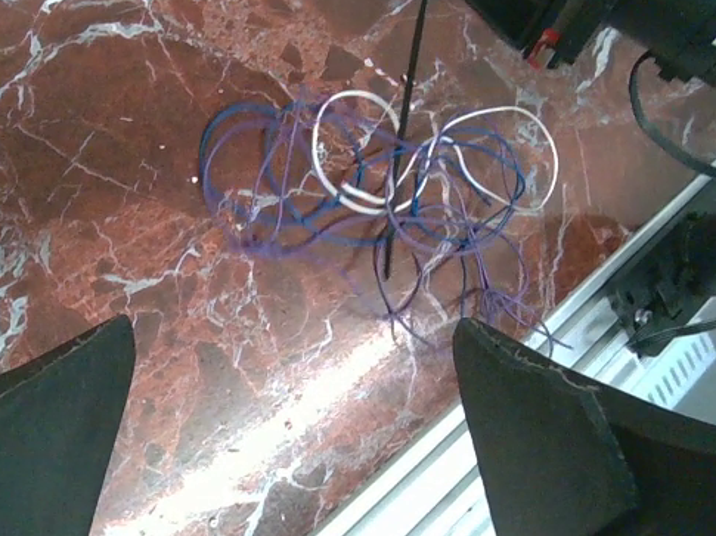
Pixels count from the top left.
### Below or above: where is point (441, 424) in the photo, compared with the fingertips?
below

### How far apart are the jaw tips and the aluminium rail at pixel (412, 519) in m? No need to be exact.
approximately 0.26 meters

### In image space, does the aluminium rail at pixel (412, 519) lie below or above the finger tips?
below

